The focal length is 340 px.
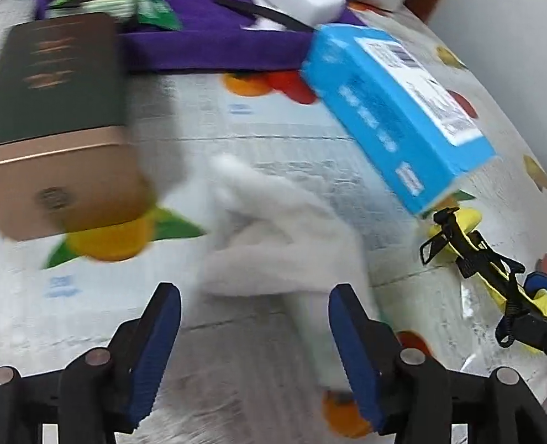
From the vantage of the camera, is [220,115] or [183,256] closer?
[183,256]

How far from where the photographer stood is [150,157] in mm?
196

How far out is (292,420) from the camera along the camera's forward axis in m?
0.14

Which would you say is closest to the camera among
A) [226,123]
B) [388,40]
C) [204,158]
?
[204,158]

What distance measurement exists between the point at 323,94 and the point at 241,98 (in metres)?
0.07

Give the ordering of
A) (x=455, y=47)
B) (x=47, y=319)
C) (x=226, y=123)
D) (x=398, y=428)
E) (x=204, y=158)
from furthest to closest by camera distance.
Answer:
(x=455, y=47)
(x=226, y=123)
(x=204, y=158)
(x=47, y=319)
(x=398, y=428)

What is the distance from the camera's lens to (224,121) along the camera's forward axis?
0.23 meters

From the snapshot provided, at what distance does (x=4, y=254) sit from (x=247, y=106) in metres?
0.19

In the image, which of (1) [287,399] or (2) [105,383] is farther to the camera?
(1) [287,399]

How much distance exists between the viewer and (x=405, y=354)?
0.08 meters

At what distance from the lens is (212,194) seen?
196mm

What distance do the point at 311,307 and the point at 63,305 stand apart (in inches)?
4.71

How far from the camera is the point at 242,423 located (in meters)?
0.14

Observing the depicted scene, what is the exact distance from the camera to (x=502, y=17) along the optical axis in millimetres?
479

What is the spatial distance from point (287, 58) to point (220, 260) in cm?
19.3

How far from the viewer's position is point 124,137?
0.12 m

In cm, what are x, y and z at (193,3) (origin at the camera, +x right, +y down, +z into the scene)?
(-8.4, -23.4, 30.2)

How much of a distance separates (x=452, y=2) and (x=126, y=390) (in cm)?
85.6

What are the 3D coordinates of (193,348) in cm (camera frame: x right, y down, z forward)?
(-3.7, 6.0, 14.9)

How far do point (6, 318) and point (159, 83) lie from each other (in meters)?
0.19

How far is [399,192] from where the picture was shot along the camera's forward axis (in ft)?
0.78

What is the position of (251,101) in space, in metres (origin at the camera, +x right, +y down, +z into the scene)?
(-0.016, -0.092, 0.247)
